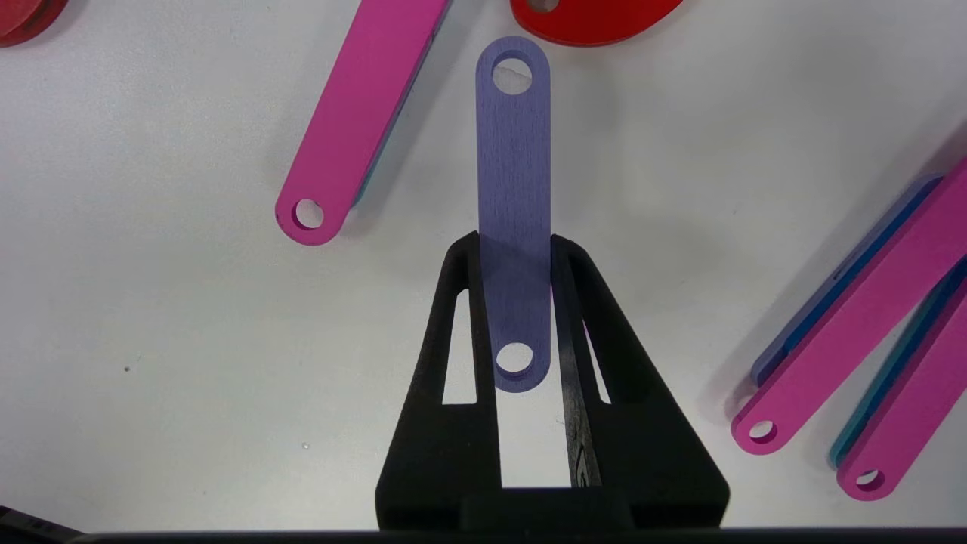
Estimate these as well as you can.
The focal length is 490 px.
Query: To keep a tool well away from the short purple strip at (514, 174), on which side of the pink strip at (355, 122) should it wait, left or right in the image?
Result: left
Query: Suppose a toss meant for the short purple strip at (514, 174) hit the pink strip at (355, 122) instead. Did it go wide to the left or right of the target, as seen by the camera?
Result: left
